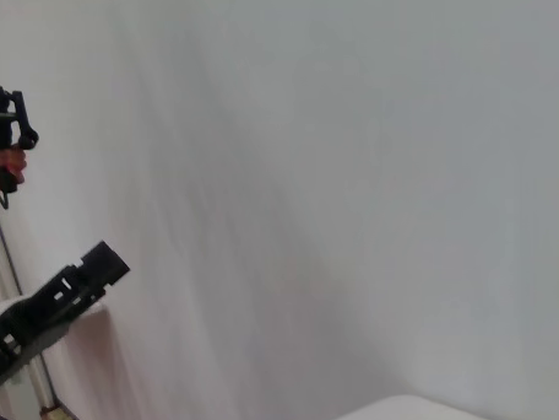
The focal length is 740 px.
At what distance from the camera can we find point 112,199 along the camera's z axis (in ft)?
5.219

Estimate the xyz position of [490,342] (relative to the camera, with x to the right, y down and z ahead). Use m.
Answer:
(0.198, 0.124, 0.697)

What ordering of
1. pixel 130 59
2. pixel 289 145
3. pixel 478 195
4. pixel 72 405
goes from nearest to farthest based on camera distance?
pixel 478 195 < pixel 289 145 < pixel 130 59 < pixel 72 405

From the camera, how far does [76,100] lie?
162.8 centimetres

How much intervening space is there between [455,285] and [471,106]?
178 mm

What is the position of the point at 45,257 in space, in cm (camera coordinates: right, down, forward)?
(-73.2, 14.9, 232.6)

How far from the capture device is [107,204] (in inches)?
64.32

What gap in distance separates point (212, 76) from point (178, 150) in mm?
203

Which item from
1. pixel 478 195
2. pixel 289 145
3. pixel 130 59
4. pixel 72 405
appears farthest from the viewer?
pixel 72 405

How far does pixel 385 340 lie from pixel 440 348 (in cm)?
9.3

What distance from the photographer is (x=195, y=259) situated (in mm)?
1271

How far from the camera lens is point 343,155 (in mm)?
823

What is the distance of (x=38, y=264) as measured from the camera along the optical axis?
2482 millimetres

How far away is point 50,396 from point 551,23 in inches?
121.26

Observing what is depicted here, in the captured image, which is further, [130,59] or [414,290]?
[130,59]

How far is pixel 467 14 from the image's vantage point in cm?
62.7

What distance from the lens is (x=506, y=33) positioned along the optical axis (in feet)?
1.958

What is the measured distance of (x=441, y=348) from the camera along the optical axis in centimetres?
76.0

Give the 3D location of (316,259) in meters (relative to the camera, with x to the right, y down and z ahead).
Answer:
(0.047, 0.062, 0.927)

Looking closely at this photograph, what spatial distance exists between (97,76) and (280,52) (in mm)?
688

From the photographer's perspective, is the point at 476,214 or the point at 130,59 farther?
the point at 130,59

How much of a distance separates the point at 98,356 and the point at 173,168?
98.7cm

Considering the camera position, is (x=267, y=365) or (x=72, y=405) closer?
(x=267, y=365)
